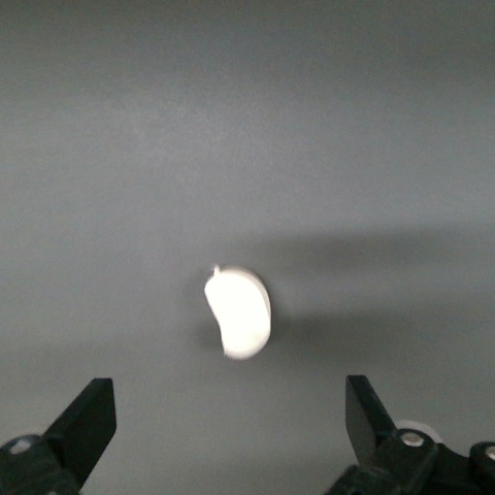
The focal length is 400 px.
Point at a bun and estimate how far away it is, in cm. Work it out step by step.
Location: (240, 312)
Opposite edges: (228, 268), (256, 354)
Size in the image = sqrt((256 - 228)**2 + (354 - 268)**2) = 90 px
Physical size ~ 6.9 cm
Distance = focal length * physical size / size in the image = 400 * 6.9 / 90 = 30.7 cm
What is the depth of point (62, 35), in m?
0.294
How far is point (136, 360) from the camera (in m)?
0.334
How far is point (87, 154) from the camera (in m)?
0.308
